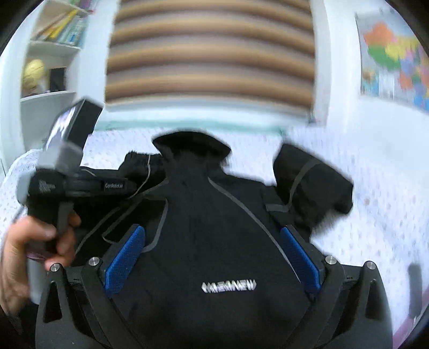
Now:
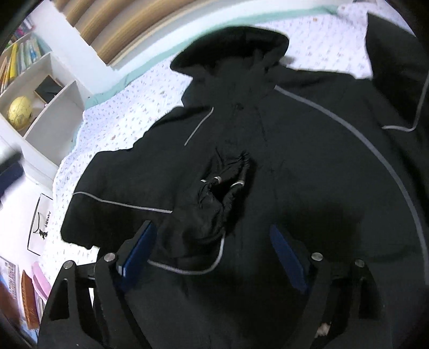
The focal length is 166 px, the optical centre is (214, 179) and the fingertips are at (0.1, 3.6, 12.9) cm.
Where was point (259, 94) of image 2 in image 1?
[197, 180]
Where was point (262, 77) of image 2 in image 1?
[203, 170]
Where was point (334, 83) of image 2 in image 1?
[245, 184]
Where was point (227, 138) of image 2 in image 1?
[170, 196]
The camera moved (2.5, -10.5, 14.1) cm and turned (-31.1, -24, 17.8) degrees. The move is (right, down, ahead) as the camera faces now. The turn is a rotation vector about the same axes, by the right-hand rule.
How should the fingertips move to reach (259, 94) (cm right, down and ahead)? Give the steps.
In image 1: (197, 180)
Lens distortion: too large to triangulate
Depth ≈ 23.6 cm
Right of the camera ≈ 7.3 cm
Down from the camera ≈ -13.7 cm
From the fingertips = (right, down, depth) − fingertips = (7.3, -13.7, 23.6) − (0.1, 3.6, 12.9) = (7.2, -17.3, 10.7) cm
Between the fingers? no
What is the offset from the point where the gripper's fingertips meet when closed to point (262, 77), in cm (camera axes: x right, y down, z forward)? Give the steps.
In image 1: (203, 170)
Lens distortion: too large to triangulate
Depth ≈ 24.7 cm
Right of the camera ≈ 8.6 cm
Down from the camera ≈ -18.2 cm
From the fingertips = (right, down, depth) − fingertips = (8.6, -18.2, 24.7) − (0.1, 3.6, 12.9) = (8.5, -21.8, 11.8) cm
Between the fingers? no
